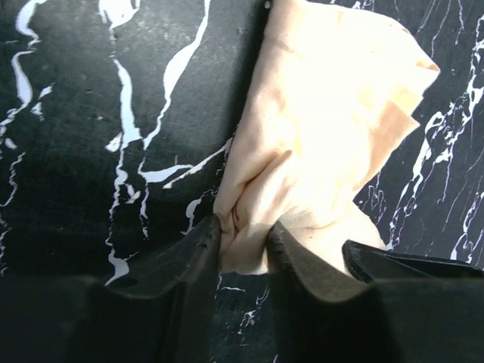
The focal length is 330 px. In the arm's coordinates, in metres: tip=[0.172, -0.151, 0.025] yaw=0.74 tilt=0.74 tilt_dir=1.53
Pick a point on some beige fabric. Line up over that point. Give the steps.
Beige fabric: pixel (345, 73)
Where the gripper would land: (241, 223)
Gap right in the image ≈ 0.058 m
Gap up in the image ≈ 0.064 m
Image right, in the arm's axes = (cos(yaw), sin(yaw)) = (cos(0.74), sin(0.74)) = (0.738, 0.674)
Image up, in the arm's axes = (-sin(yaw), cos(yaw)) = (-0.674, 0.738)
Move = gap right × image right + gap up × image up = 0.058 × (0.738, 0.674) + 0.064 × (-0.674, 0.738) = (0.000, 0.086) m
New position = tip + move = (0.172, -0.151) + (0.000, 0.086) = (0.172, -0.065) m
Length of the move = √(0.000² + 0.086²) = 0.086 m
Lined up to begin with (within 0.02 m)? 0.086 ≥ 0.02, so no
